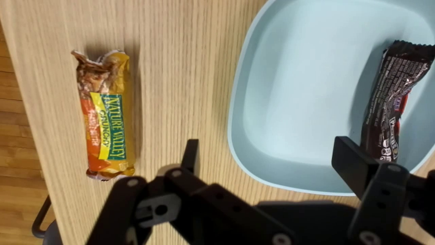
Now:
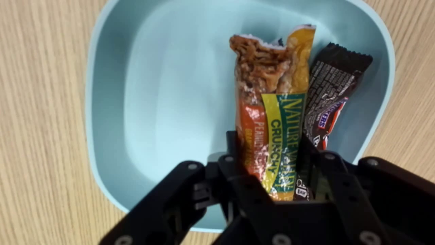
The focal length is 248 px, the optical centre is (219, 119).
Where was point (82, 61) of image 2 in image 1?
[220, 52]
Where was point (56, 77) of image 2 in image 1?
[200, 65]
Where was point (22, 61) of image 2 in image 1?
[178, 53]
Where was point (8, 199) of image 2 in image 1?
[147, 163]
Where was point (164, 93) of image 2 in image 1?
[279, 76]
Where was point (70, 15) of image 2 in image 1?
[218, 17]
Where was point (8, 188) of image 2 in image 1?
[149, 154]
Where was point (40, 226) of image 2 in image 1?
hidden
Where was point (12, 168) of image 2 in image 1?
[155, 138]
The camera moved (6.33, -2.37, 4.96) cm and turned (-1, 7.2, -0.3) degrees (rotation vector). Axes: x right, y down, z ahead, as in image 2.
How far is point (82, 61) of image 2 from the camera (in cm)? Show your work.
Same point in image 1: (220, 52)
Lens distortion: small
Without the rotation = (220, 52) rotated by (1, -7.2, 0.3) degrees = (189, 47)
Disparity in x = 189 - 82 = 107 px
Pixels from centre = 189 - 219 = -30 px
Depth = (focal length · move right - pixels from centre · move ahead) / disparity = (248 · 6.33 - (-30) · 4.96) / 107 = (1569.84 - (-148.8)) / 107 = 1718.64 / 107 = 16.1 cm
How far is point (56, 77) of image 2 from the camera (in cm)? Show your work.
Same point in image 1: (200, 65)
Lens distortion: small
Without the rotation = (200, 65) rotated by (1, -7.2, 0.3) degrees = (168, 59)
Disparity in x = 168 - 56 = 112 px
Pixels from centre = 168 - 219 = -51 px
Depth = (focal length · move right - pixels from centre · move ahead) / disparity = (248 · 6.33 - (-51) · 4.96) / 112 = (1569.84 - (-252.96)) / 112 = 1822.8 / 112 = 16.3 cm
